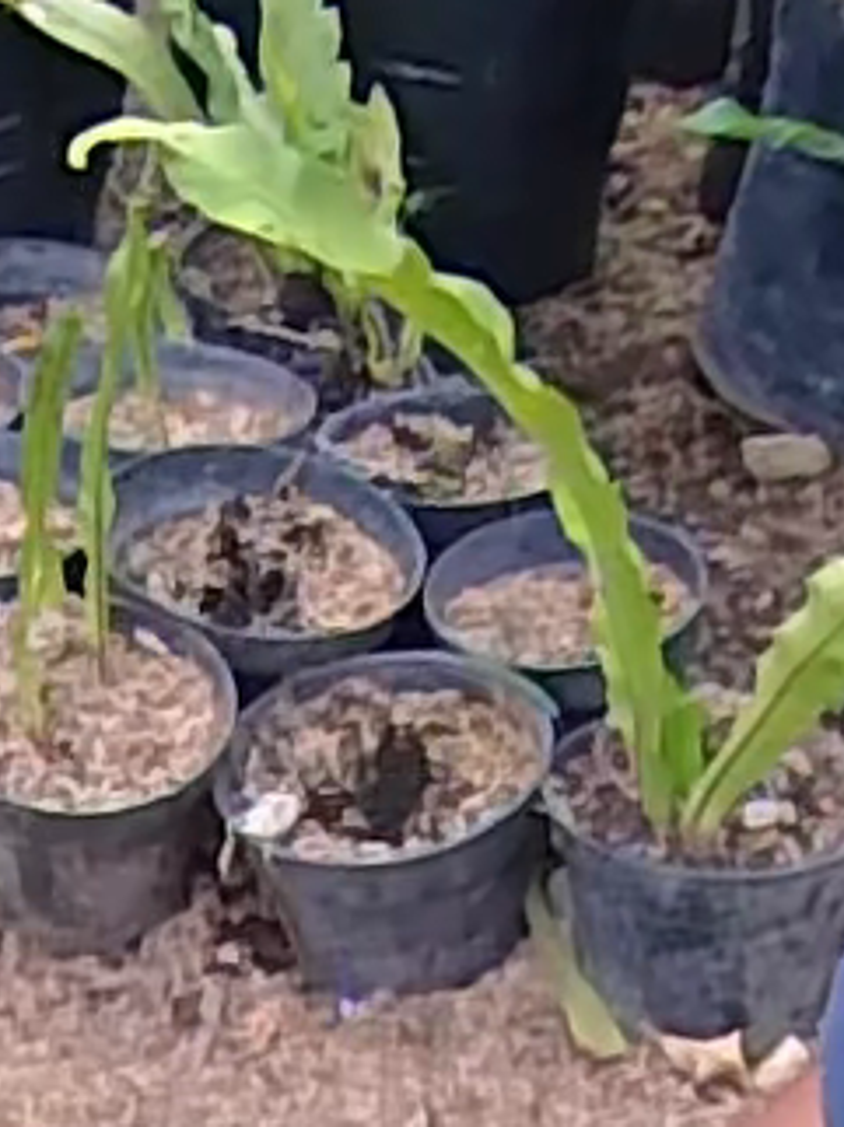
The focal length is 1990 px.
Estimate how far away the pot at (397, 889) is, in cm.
80.3
